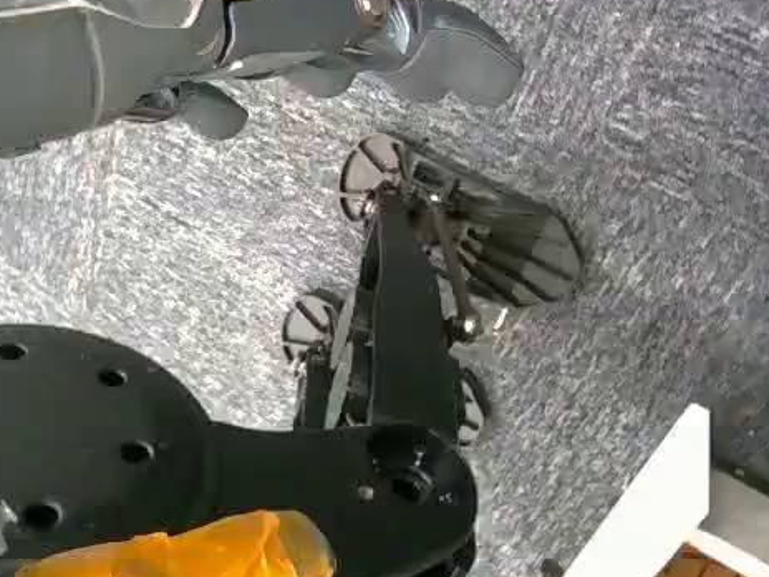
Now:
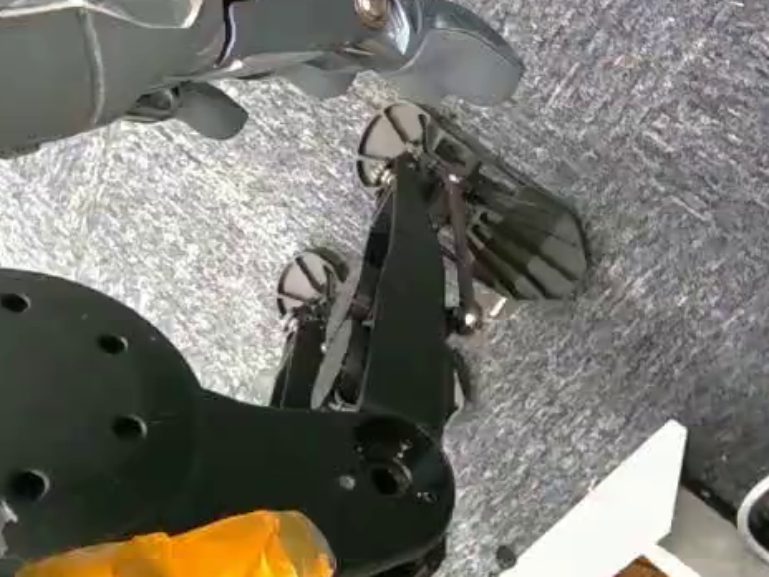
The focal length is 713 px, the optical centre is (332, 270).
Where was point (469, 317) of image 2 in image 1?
[469, 324]
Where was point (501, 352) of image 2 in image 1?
[512, 364]
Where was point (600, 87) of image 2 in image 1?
[561, 88]
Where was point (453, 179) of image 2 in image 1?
[435, 200]
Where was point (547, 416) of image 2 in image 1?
[569, 421]
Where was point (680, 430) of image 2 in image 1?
[702, 412]
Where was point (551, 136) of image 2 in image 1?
[523, 144]
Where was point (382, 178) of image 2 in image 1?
[365, 209]
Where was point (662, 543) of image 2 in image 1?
[703, 526]
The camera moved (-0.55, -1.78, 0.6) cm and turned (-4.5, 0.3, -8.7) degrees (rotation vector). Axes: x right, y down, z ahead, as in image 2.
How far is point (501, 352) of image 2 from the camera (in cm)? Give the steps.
Match in image 1: (512, 364)
Lens distortion: small
Without the rotation = (512, 364) rotated by (4.5, -0.3, 8.7) degrees = (495, 333)
Shift in y = 333 - 352 = -19 px
Pixels from centre = 333 - 270 = 63 px
Depth = (focal length * move down - pixels from centre * move ahead) / shift = (713 * (-1.78) - 63 * 0.6) / (-19) = (-1269.14 - 37.8) / (-19) = -1306.94 / (-19) = 68.8 cm
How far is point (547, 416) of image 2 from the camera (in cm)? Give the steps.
Match in image 1: (569, 421)
Lens distortion: small
Without the rotation = (569, 421) rotated by (4.5, -0.3, 8.7) degrees = (540, 396)
Shift in y = 396 - 416 = -20 px
Pixels from centre = 396 - 270 = 126 px
Depth = (focal length * move down - pixels from centre * move ahead) / shift = (713 * (-1.78) - 126 * 0.6) / (-20) = (-1269.14 - 75.6) / (-20) = -1344.74 / (-20) = 67.2 cm
